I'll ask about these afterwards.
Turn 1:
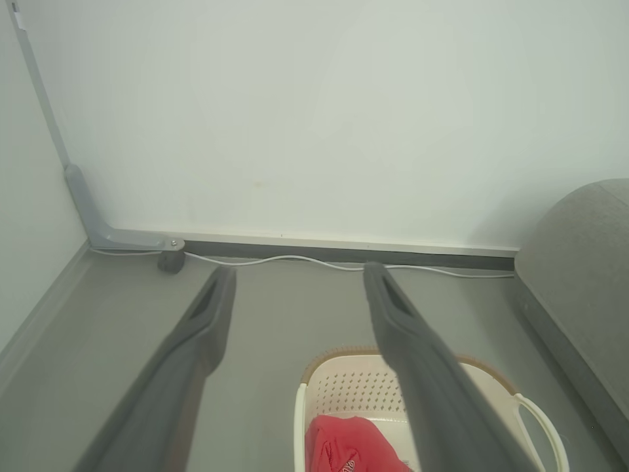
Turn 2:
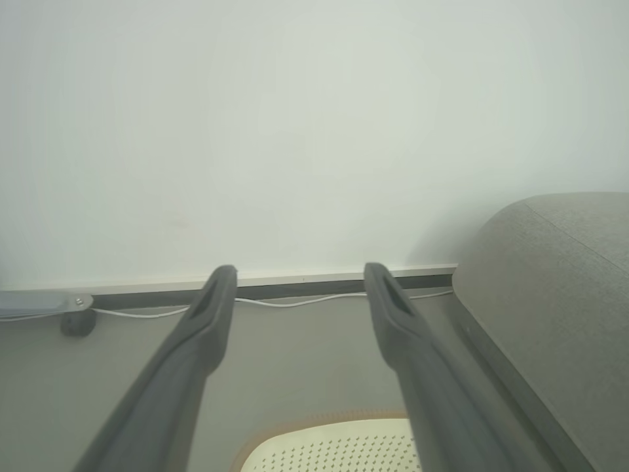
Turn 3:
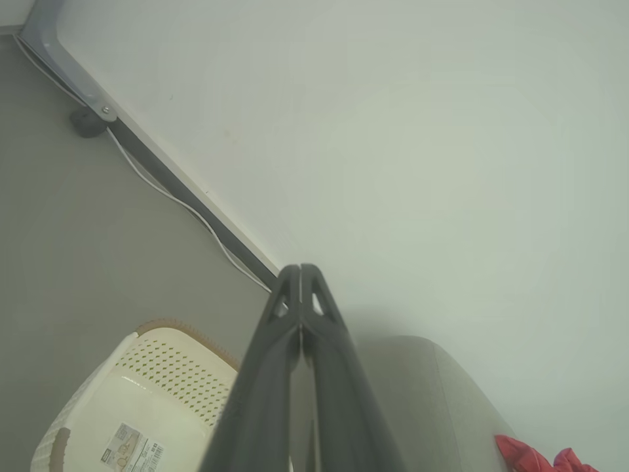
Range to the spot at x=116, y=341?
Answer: 49 centimeters.
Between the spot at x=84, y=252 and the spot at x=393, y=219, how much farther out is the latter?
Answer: 20 centimeters.
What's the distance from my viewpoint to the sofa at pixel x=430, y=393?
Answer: 61 centimeters.
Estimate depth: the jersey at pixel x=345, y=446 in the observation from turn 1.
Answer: 40 centimeters.
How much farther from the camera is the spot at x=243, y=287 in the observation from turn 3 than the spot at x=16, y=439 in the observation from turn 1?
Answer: 37 centimeters.
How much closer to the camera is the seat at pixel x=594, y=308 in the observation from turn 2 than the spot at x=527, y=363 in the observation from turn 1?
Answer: 22 centimeters.
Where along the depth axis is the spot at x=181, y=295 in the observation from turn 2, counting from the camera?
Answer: 70 centimeters.
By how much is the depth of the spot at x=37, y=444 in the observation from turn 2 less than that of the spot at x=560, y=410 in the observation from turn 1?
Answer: 12 centimeters.
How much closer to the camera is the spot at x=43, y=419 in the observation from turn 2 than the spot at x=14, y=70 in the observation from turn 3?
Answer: 10 centimeters.
